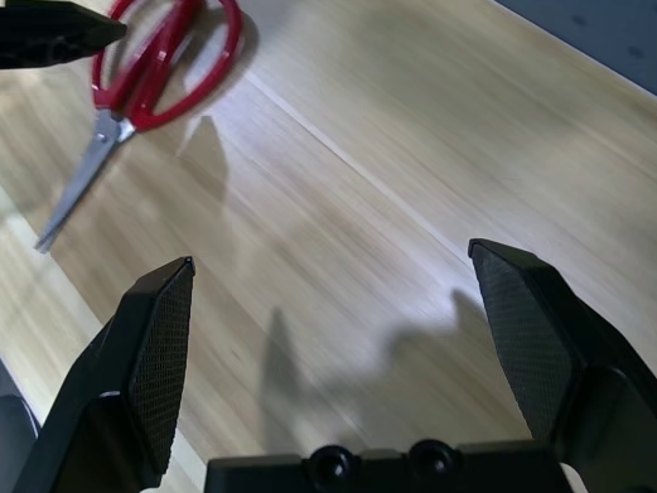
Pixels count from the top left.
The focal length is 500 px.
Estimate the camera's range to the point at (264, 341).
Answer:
~0.229 m.
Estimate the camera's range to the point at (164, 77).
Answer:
~0.275 m.
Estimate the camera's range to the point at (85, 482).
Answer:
~0.073 m.
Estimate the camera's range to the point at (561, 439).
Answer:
~0.090 m.
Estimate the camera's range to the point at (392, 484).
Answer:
~0.063 m.
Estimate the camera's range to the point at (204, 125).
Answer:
~0.264 m.
